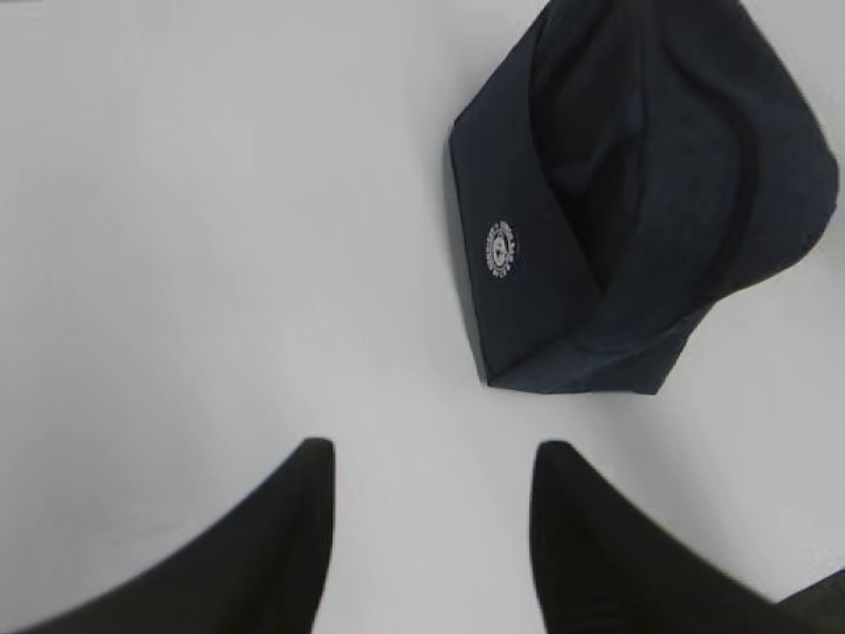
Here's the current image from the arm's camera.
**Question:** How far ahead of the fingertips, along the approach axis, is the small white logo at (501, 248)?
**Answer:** About 10.5 in.

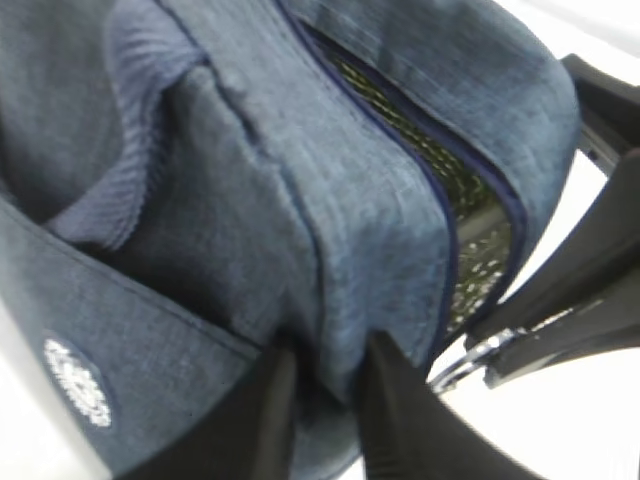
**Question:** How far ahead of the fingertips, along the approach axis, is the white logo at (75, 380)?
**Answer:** About 1.3 in.

